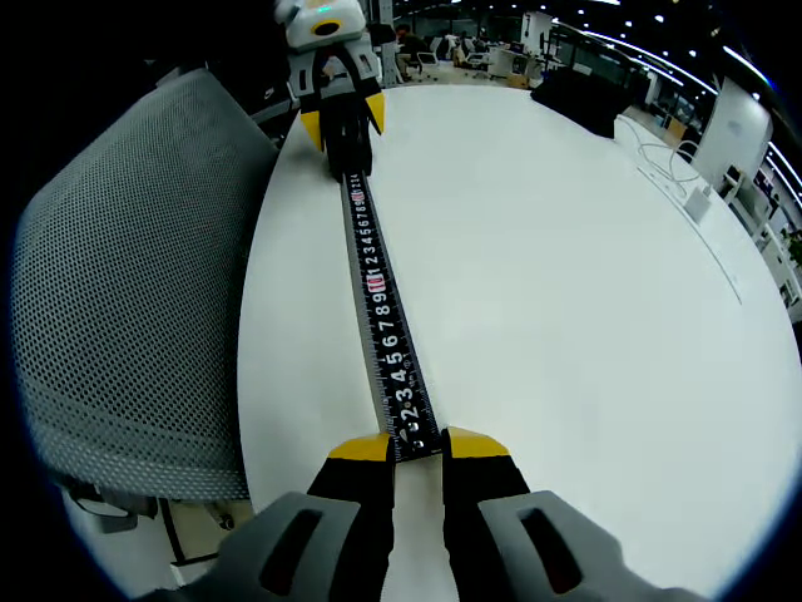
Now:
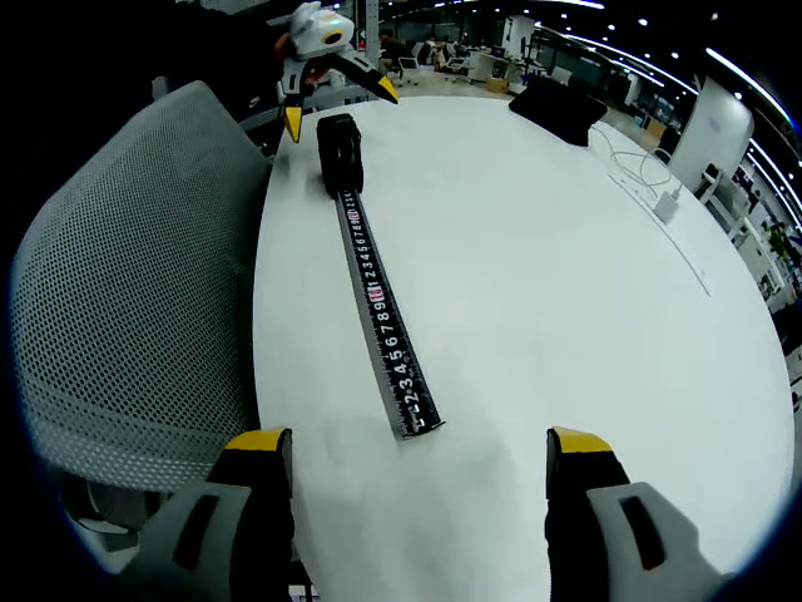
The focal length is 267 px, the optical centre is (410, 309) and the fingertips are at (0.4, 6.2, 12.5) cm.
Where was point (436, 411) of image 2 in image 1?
[438, 434]
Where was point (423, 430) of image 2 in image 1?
[421, 454]
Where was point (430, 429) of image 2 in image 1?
[429, 454]
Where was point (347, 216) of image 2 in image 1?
[351, 197]
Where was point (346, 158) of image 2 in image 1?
[351, 137]
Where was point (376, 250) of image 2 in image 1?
[380, 232]
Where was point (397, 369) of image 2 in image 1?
[395, 376]
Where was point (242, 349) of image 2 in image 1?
[232, 347]
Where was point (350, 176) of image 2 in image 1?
[357, 157]
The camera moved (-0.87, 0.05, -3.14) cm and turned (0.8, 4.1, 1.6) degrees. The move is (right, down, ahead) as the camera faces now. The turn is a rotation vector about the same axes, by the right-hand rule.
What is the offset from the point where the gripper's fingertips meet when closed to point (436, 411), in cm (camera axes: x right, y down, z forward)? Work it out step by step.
Match in image 1: (438, 434)
Lens distortion: too large to triangulate
Depth by eye ≈ 15.2 cm
Right of the camera ≈ 1.6 cm
Down from the camera ≈ 6.2 cm
From the fingertips = (right, down, depth) - fingertips = (1.6, 6.2, 15.2) - (0.4, 6.2, 12.5) = (1.2, 0.0, 2.7) cm
Between the fingers? no
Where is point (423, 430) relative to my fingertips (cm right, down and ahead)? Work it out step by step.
Match in image 1: (421, 454)
Lens distortion: too large to triangulate
Depth by eye ≈ 14.4 cm
Right of the camera ≈ 0.8 cm
Down from the camera ≈ 7.0 cm
From the fingertips = (right, down, depth) - fingertips = (0.8, 7.0, 14.4) - (0.4, 6.2, 12.5) = (0.4, 0.8, 1.9) cm
Between the fingers? no
